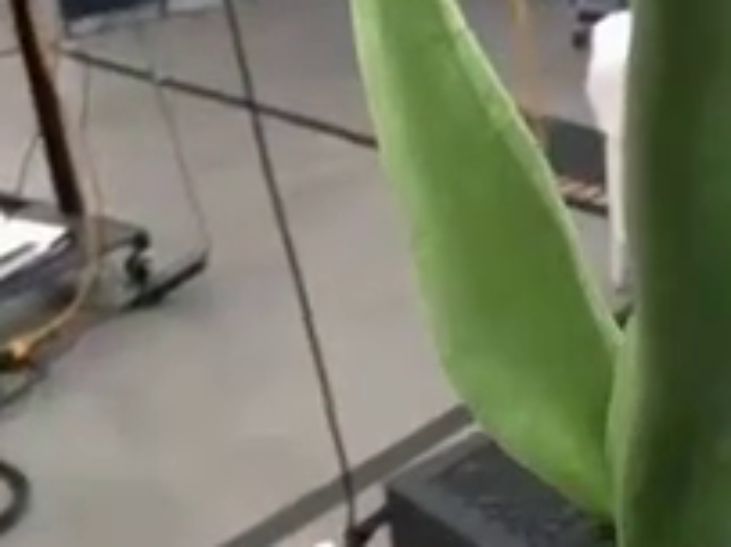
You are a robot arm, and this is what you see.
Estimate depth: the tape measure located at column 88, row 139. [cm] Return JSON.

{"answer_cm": null}

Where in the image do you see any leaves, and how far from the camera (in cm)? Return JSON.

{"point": [729, 282], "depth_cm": 7}

